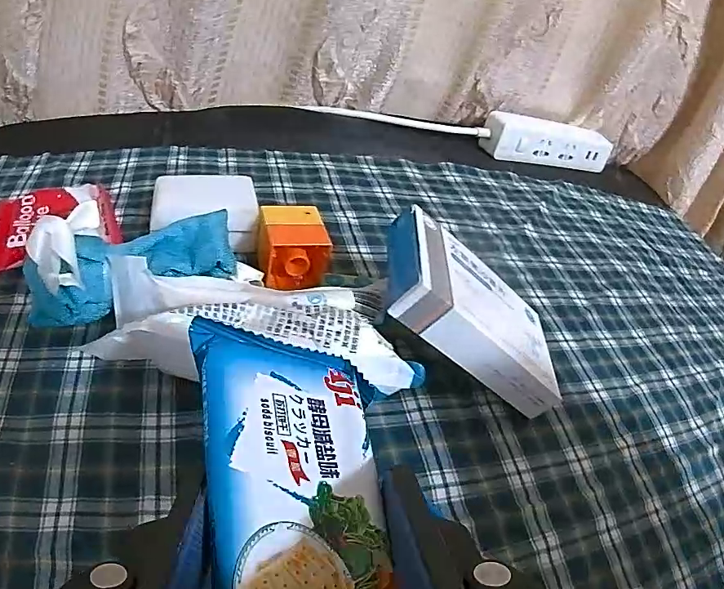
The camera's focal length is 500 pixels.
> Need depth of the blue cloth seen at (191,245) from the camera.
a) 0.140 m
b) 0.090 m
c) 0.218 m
c
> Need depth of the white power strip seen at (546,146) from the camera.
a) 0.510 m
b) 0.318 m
a
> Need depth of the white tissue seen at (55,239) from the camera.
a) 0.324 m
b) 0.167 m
b
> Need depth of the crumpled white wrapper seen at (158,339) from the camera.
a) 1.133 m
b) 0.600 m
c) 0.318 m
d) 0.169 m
d
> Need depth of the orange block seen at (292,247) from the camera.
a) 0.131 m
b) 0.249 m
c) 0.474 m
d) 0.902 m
b
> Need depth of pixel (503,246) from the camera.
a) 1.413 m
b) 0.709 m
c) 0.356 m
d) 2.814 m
c
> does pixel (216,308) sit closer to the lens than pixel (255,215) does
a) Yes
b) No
a
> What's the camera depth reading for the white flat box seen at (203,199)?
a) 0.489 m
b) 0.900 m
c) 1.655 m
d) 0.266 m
d
